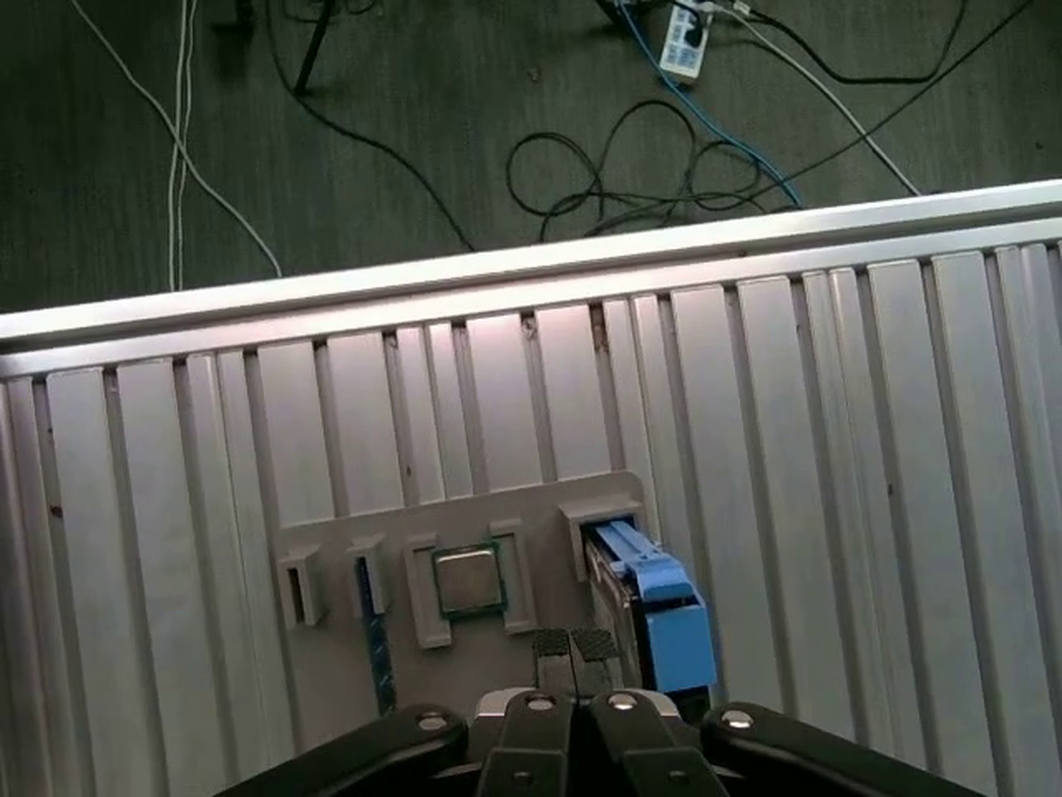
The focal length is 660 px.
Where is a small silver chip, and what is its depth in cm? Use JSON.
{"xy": [467, 572], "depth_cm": 35.4}
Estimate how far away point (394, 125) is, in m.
1.220
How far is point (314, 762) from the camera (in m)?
0.097
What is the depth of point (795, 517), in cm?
38.3
